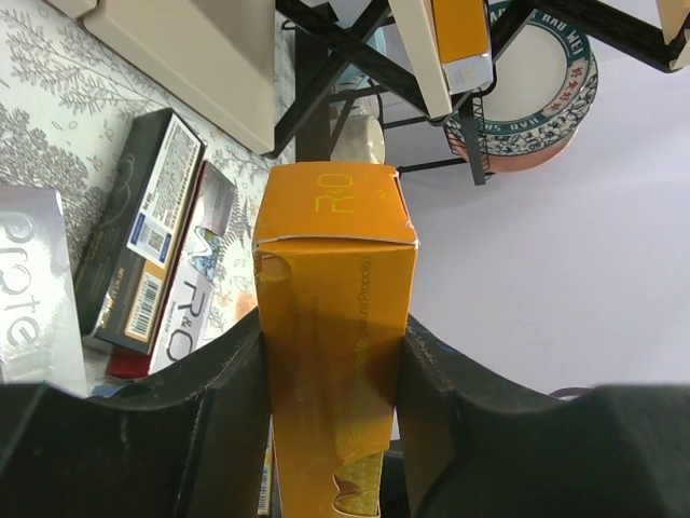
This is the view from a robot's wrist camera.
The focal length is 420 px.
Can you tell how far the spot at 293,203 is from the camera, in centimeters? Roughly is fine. About 11 cm
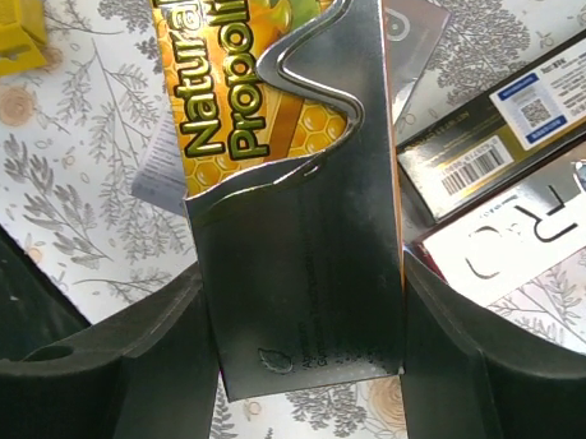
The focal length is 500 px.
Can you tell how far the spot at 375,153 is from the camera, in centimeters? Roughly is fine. About 11 cm
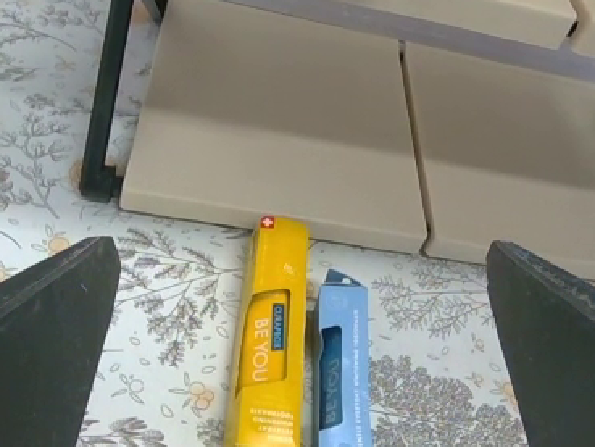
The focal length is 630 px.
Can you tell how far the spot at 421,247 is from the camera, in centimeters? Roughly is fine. About 50 cm
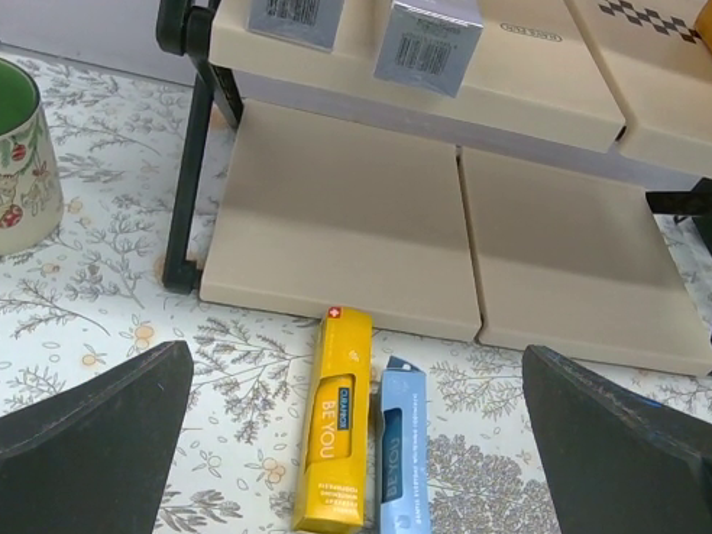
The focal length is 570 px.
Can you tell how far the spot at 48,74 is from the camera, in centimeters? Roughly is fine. About 58 cm
